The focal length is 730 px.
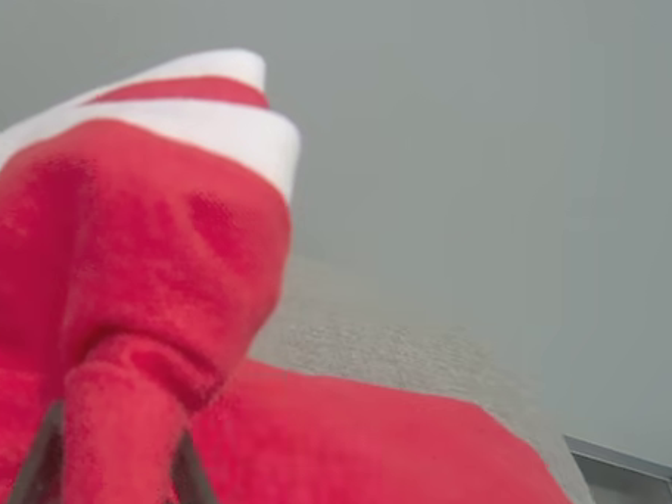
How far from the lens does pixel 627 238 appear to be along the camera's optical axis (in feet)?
2.20

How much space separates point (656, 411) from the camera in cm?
83.5

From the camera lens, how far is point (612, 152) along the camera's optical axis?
61.5 cm

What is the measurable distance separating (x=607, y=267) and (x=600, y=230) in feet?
0.14

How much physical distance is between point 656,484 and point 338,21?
666 mm

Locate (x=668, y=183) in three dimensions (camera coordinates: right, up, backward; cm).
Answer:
(23.3, 4.6, -64.0)

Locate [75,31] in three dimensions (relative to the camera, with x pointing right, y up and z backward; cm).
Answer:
(-17.4, 15.3, -48.8)

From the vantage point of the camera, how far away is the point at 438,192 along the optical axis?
621 millimetres

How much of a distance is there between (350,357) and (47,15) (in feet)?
1.13

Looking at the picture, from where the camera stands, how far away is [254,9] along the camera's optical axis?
0.50m

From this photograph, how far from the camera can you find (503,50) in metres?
0.55

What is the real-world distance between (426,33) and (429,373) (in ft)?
1.00

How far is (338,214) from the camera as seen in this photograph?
62.2 centimetres

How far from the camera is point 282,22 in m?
0.51

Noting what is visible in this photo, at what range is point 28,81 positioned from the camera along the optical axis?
50.5 centimetres

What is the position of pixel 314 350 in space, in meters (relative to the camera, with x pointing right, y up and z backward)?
(-0.008, -0.035, -0.270)

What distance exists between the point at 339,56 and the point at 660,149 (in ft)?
0.80
